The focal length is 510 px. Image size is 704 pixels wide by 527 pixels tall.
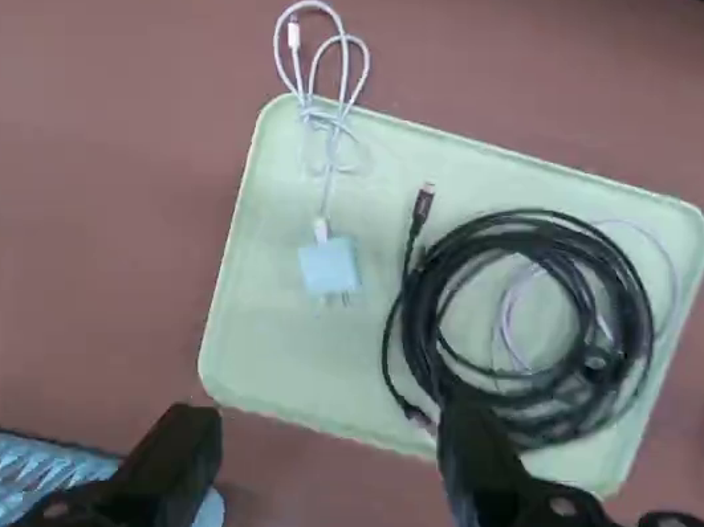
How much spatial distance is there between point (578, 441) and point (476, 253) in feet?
0.627

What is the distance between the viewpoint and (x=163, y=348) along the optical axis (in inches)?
17.50

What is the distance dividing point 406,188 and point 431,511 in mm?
286

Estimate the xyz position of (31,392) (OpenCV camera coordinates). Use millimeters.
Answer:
(-281, 113, 456)

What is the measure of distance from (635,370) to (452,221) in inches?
7.65

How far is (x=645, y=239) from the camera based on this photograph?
412mm

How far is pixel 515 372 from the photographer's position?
1.411ft

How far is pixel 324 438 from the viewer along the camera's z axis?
45.0cm

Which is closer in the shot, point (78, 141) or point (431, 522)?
point (78, 141)

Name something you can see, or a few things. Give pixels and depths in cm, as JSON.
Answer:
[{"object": "pale green rectangular tray", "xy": [276, 342], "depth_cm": 43.9}]

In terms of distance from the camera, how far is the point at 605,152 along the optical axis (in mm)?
404

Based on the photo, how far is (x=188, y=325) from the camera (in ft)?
1.445

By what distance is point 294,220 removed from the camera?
1.386 feet

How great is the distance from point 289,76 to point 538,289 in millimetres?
267

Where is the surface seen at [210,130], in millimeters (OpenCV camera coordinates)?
(-114, -108, 415)

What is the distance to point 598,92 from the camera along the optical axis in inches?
15.63

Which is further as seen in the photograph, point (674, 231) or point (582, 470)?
point (582, 470)
